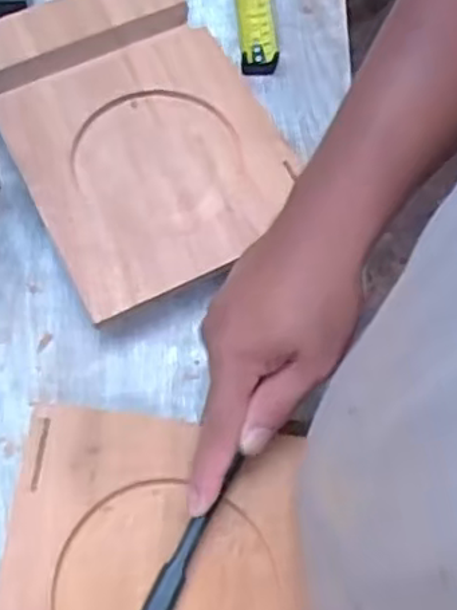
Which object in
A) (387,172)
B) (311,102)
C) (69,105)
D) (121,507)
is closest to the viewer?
(387,172)

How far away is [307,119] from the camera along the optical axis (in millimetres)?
582

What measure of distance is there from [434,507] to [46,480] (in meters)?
0.239

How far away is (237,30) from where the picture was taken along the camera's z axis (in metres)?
0.602

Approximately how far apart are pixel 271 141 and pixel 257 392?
194mm

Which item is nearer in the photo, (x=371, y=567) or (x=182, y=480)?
(x=371, y=567)

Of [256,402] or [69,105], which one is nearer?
[256,402]

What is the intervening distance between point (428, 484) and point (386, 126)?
7.53 inches

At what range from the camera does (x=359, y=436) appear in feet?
1.032

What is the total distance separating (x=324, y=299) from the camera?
397 mm

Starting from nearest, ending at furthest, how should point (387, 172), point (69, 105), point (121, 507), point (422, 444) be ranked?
1. point (422, 444)
2. point (387, 172)
3. point (121, 507)
4. point (69, 105)

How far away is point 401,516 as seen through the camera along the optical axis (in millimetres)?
278

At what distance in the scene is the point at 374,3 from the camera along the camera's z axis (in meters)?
1.742

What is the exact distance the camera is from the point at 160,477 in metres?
0.443

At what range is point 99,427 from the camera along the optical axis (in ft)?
1.463

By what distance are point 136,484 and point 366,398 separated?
17.3 centimetres

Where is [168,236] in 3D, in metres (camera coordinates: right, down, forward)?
(-0.039, -0.044, 0.502)

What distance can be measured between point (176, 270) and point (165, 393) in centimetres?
7.6

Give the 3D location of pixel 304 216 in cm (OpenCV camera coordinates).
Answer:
(3.9, -4.6, 40.8)

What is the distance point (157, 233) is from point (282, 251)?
12.2 centimetres

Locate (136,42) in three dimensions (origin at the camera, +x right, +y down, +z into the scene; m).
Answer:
(-0.068, -0.195, 0.566)

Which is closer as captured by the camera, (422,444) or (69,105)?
(422,444)

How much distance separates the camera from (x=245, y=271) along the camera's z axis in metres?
0.422
